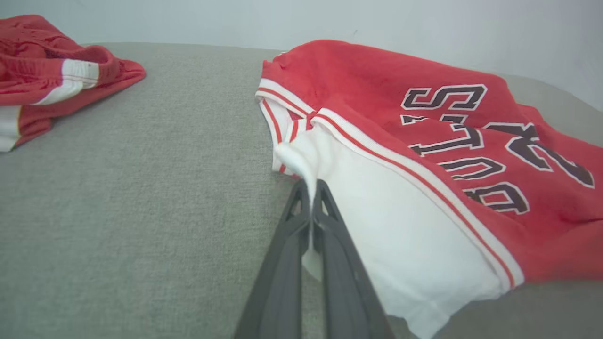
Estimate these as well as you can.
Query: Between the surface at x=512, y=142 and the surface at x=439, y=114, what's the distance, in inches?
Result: 2.5 inches.
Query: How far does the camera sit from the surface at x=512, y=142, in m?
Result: 0.187 metres.
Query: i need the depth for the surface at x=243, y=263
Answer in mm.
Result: 131 millimetres.
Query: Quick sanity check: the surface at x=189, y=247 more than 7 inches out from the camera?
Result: No.
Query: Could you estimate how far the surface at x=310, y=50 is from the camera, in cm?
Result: 22.2 centimetres.
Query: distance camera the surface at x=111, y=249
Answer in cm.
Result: 12.7 centimetres.
